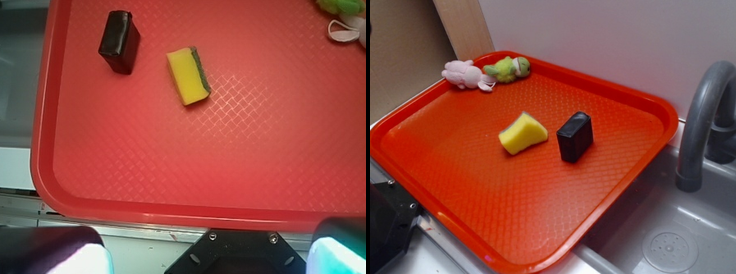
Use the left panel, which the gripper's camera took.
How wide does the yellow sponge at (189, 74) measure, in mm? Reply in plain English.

To grasp the yellow sponge at (189, 74), the gripper must open about 31 millimeters.

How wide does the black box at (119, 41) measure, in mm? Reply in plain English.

To grasp the black box at (119, 41), the gripper must open about 41 millimeters.

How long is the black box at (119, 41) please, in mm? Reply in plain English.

In the real world, the longest dimension of the black box at (119, 41) is about 62 millimeters.

